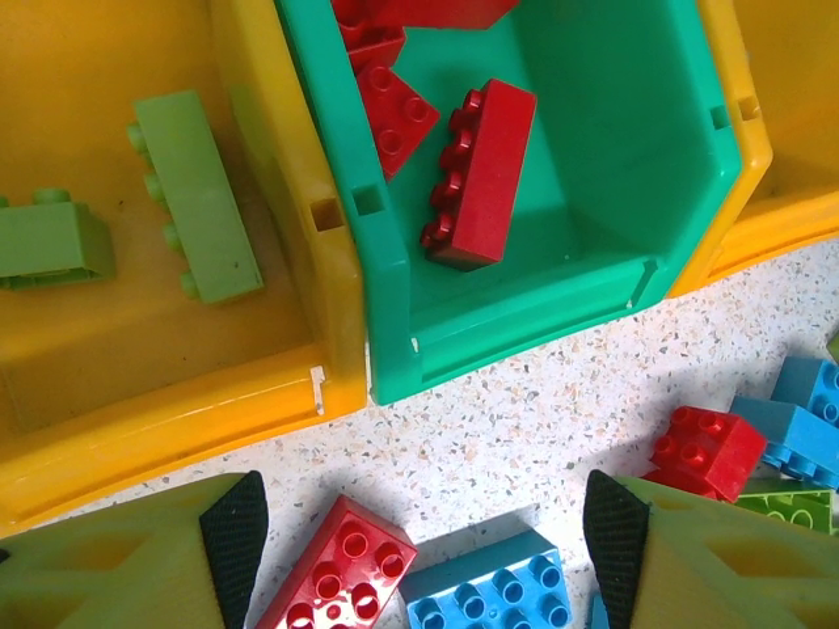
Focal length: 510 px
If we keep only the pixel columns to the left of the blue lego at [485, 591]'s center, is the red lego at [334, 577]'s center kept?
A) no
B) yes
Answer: B
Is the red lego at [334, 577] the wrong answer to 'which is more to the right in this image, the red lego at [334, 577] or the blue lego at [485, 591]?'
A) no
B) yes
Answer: B
